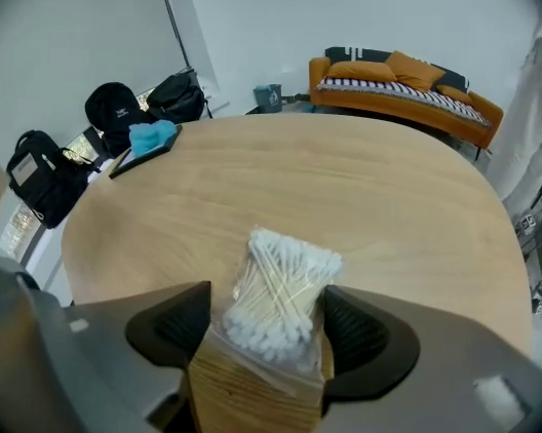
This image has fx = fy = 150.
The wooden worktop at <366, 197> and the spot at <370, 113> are 165 cm apart.
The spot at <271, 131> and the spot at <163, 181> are 21 cm apart.
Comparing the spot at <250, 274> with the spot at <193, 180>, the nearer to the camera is the spot at <250, 274>.
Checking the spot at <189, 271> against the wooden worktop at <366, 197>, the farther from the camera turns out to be the wooden worktop at <366, 197>.
